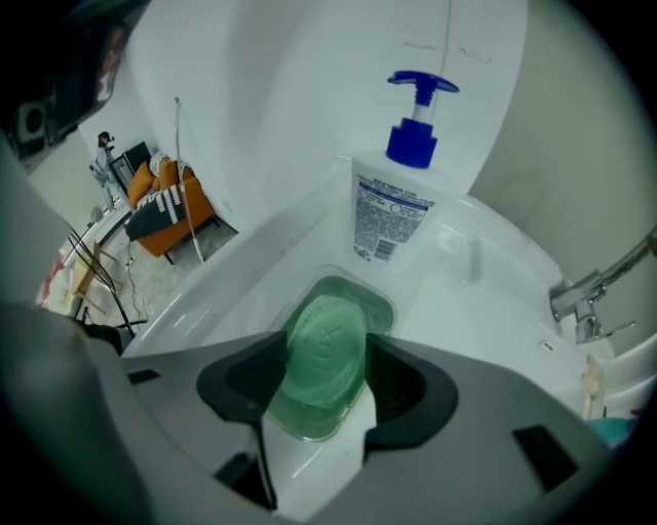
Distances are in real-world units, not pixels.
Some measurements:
What's the straight distance from the point at [185, 223] over to the point at [291, 147]? Answer: 126 centimetres
Who's farther from the camera here, the point at [236, 211] or the point at [264, 230]? Answer: The point at [236, 211]
Taking 40 centimetres as the threshold, is the point at [262, 223] beyond it from the camera? (Y/N) Answer: N
Estimate the true distance between the point at [375, 265] and the point at [264, 230]. Answer: 13 centimetres
Depth estimate for the point at [375, 265], please. Answer: 16 centimetres
the depth at the point at [291, 147]? Answer: 33 centimetres
Is the point at [403, 156] nearer the camera than the point at [185, 223], or is it the reverse? Answer: The point at [403, 156]
